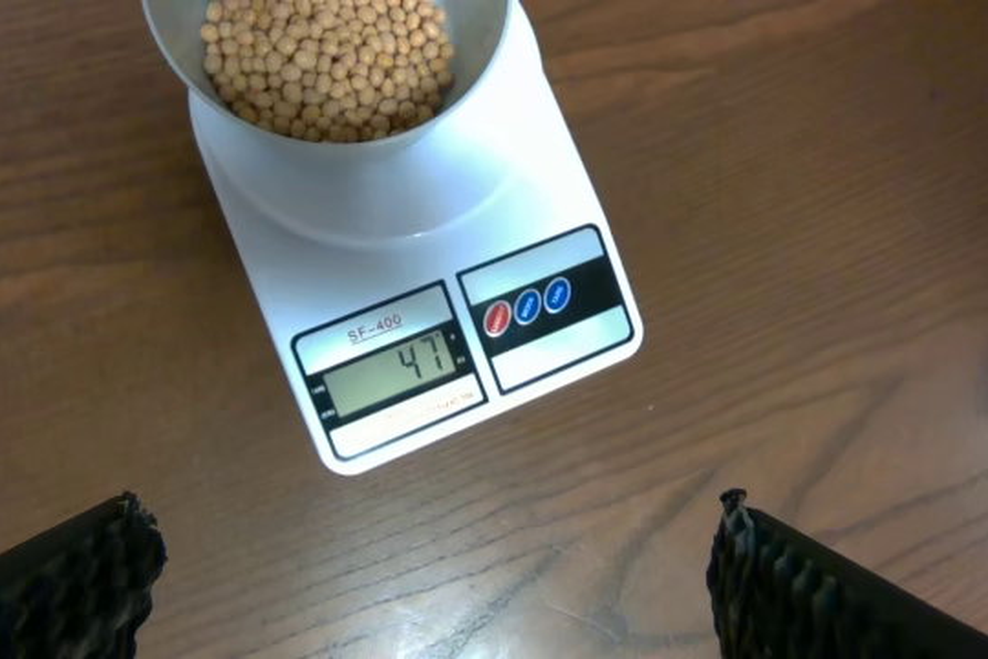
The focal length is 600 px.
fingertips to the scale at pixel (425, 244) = 16.8 cm
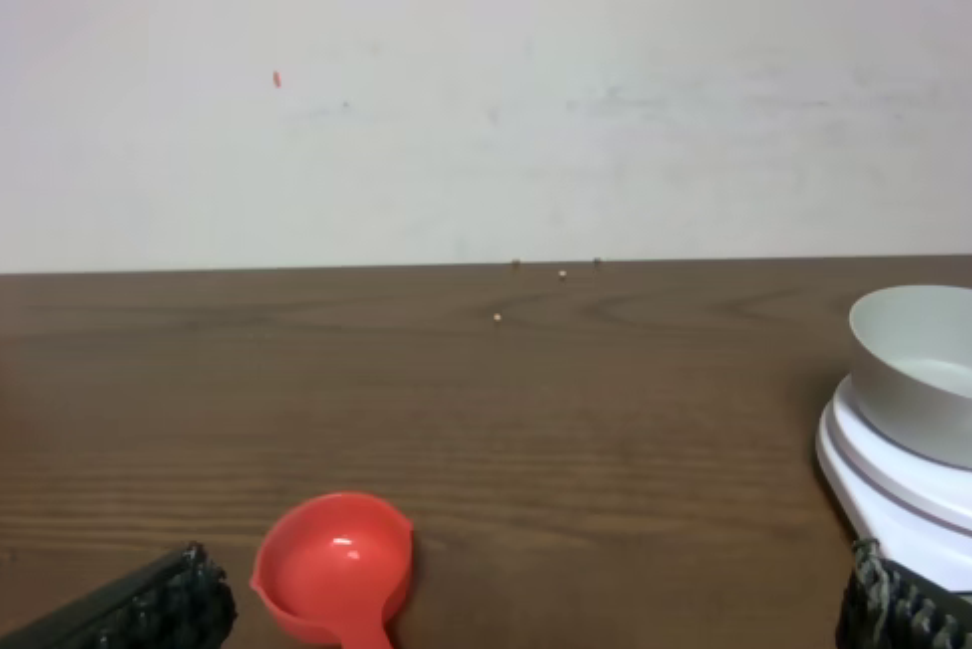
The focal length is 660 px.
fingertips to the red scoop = 22.2 cm
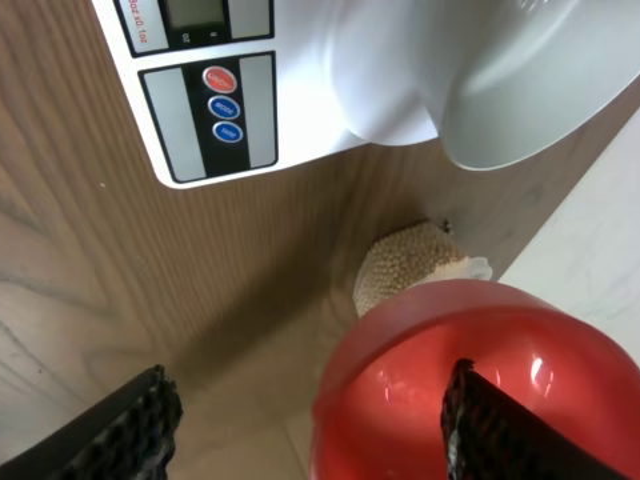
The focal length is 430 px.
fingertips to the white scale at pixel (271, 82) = 14.2 cm
